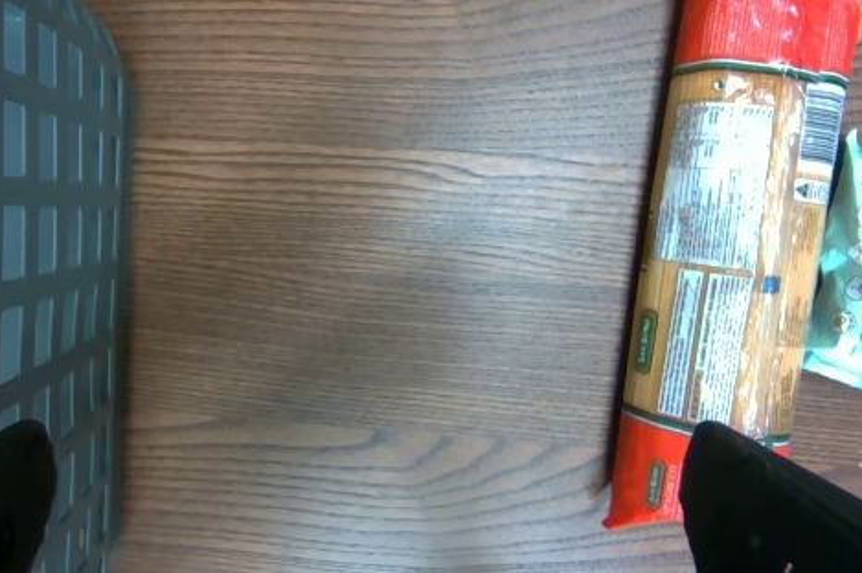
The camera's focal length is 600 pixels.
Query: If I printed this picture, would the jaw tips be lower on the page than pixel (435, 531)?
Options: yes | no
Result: no
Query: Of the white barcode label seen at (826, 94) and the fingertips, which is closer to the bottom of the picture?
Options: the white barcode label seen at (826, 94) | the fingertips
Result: the fingertips
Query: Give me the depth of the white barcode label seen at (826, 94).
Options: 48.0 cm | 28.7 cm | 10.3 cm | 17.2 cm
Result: 28.7 cm
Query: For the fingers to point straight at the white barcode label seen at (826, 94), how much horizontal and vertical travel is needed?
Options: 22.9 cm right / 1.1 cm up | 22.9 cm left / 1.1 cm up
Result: 22.9 cm right / 1.1 cm up
